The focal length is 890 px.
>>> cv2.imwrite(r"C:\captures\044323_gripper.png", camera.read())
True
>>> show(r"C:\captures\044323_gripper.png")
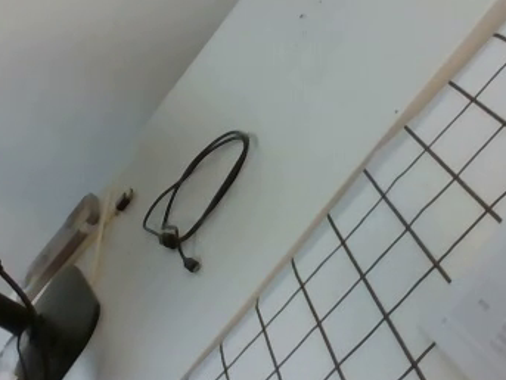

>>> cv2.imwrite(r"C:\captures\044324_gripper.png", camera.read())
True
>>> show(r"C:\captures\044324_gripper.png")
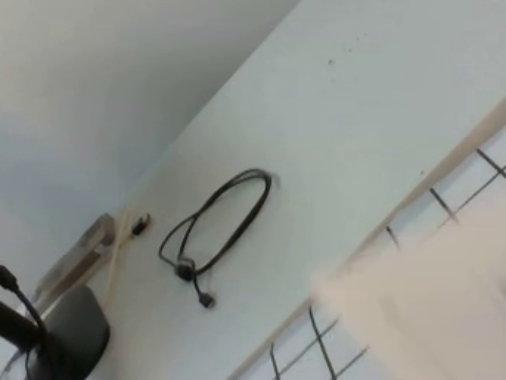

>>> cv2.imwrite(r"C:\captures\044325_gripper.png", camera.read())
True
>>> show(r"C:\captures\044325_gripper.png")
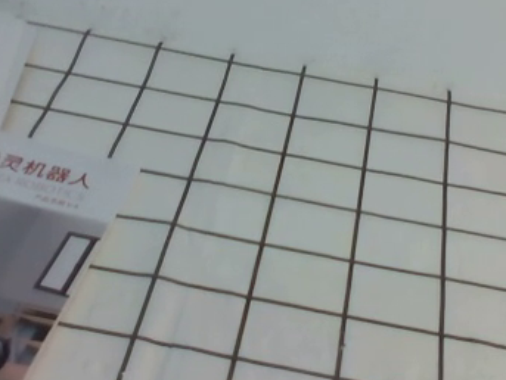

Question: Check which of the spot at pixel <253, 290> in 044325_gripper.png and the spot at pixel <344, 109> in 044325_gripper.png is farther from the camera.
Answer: the spot at pixel <344, 109> in 044325_gripper.png

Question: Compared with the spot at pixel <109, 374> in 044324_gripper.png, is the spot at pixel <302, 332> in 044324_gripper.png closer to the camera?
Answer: yes

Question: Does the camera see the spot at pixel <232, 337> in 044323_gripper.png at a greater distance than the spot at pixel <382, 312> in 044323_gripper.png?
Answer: yes

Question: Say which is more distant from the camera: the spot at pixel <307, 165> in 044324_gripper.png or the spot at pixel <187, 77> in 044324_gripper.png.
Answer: the spot at pixel <187, 77> in 044324_gripper.png

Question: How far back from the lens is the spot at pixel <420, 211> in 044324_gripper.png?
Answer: ~60.9cm

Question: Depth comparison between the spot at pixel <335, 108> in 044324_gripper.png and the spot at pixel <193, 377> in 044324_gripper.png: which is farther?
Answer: the spot at pixel <335, 108> in 044324_gripper.png

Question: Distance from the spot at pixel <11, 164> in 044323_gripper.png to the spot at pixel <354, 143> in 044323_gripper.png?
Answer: ~70.3cm

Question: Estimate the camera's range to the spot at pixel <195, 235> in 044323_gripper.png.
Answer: ~80.9cm

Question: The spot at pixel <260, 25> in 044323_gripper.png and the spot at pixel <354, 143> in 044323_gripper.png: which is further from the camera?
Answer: the spot at pixel <260, 25> in 044323_gripper.png

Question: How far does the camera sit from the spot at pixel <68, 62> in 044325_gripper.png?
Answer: ~57.7cm

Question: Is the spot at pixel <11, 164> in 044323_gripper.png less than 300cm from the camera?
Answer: yes

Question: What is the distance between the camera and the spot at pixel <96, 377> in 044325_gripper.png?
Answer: ~39.5cm

